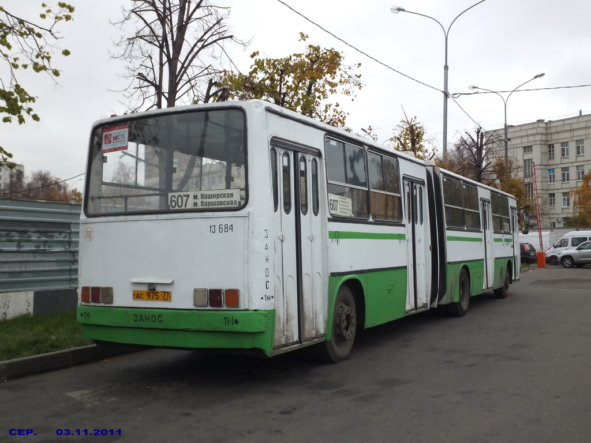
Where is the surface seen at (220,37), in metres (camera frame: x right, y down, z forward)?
(-1.94, -4.77, 16.34)

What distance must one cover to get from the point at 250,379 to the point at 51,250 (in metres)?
5.74

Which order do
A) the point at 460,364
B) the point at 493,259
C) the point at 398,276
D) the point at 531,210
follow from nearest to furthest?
1. the point at 460,364
2. the point at 398,276
3. the point at 493,259
4. the point at 531,210

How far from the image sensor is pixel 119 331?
6883 millimetres

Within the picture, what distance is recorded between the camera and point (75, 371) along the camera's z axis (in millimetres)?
7898

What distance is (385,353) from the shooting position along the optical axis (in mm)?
9023

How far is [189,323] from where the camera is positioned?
21.0 ft

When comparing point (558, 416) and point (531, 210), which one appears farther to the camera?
point (531, 210)

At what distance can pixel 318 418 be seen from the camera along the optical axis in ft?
18.4

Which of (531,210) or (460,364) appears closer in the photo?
(460,364)

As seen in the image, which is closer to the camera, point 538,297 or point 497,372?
point 497,372

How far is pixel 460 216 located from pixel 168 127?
8326 mm

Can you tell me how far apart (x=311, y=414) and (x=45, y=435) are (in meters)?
2.28

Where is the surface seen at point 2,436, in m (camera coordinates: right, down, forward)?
(-2.44, 1.79, 5.24)

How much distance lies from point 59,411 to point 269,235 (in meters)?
2.63

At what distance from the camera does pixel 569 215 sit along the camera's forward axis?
78.8 m

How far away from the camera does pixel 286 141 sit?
23.3 ft

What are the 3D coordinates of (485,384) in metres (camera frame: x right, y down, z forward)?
(2.08, 1.78, 6.88)

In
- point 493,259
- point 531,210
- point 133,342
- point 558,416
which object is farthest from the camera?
point 531,210

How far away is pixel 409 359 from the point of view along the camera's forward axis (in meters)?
8.55

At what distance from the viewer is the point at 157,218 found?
683cm

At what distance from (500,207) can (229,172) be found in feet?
42.0

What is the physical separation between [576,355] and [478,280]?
20.5 feet
